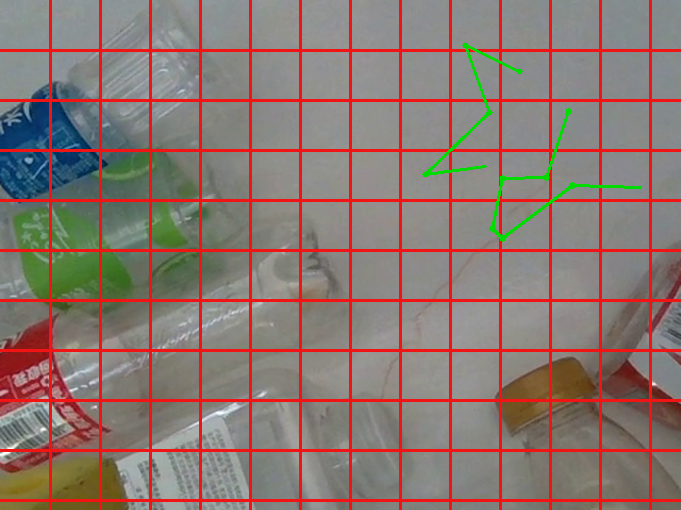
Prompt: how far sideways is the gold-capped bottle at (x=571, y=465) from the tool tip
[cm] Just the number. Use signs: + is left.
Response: -6.7

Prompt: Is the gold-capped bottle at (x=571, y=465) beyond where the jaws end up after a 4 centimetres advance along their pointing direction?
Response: yes

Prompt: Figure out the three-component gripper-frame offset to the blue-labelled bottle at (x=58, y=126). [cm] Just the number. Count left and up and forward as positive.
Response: [16.3, 1.9, 20.2]

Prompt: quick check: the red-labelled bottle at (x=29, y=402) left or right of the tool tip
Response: left

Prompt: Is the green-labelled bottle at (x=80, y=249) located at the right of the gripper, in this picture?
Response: no

